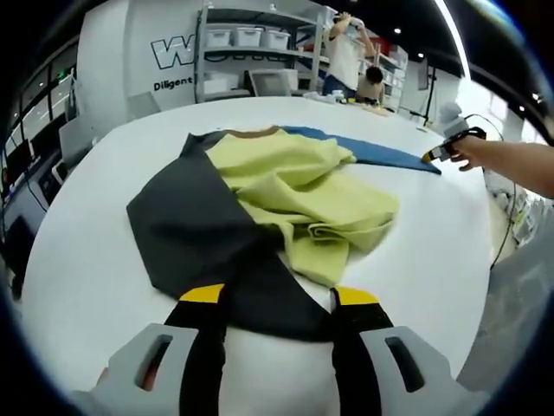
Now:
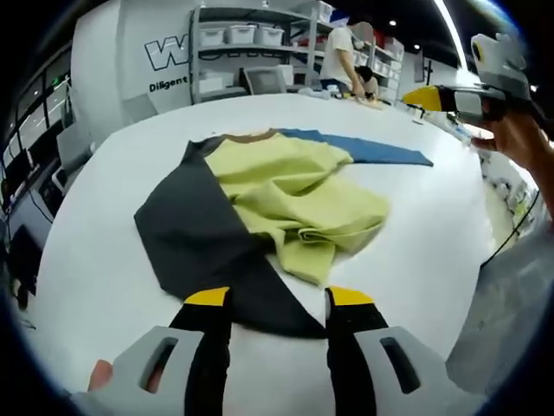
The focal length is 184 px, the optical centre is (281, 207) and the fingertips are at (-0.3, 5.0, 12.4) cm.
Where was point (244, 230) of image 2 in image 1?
[248, 222]
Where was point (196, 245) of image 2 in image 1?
[192, 240]
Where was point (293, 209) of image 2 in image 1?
[300, 202]
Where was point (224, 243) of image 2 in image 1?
[224, 238]
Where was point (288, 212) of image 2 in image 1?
[295, 206]
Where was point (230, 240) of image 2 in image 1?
[231, 235]
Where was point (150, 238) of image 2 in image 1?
[142, 230]
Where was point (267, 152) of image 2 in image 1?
[270, 146]
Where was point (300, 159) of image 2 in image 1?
[304, 152]
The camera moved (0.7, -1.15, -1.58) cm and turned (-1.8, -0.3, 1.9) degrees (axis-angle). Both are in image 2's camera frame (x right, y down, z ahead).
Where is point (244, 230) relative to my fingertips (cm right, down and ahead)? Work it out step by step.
Same point in image 1: (248, 222)
Lens distortion: small
With the camera's turn undone = (248, 222) rotated by (1.8, 0.3, -1.9) degrees = (249, 217)
Parallax in y = 217 - 230 = -13 px
Pixels from centre = 217 - 207 = 10 px
Depth = (focal length * move down - pixels from centre * move ahead) / parallax = (184 * (-1.15) - 10 * (-1.58)) / (-13) = (-211.6 - (-15.8)) / (-13) = -195.8 / (-13) = 15.1 cm
Right of the camera = (x - centre x) * depth / focal length = (244 - 281) * 15.1 / 184 = -3.0 cm
Down from the camera = (y - centre y) * depth / focal length = (230 - 207) * 15.1 / 184 = 1.9 cm
Offset = (right, down, depth) - fingertips = (-3.0, 1.9, 15.1) - (-0.3, 5.0, 12.4) = (-2.7, -3.1, 2.7) cm
Between the fingers? no
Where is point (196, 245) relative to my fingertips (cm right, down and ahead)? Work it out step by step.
Same point in image 1: (192, 240)
Lens distortion: small
With the camera's turn undone = (192, 240) rotated by (1.8, 0.3, -1.9) degrees = (195, 237)
Parallax in y = 237 - 245 = -8 px, too small to triangulate
Estimated depth: about 16.0 cm
Right of the camera: about -8.1 cm
Down from the camera: about 3.6 cm
Offset = (right, down, depth) - fingertips = (-8.1, 3.6, 16.0) - (-0.3, 5.0, 12.4) = (-7.8, -1.4, 3.6) cm
Between the fingers? no
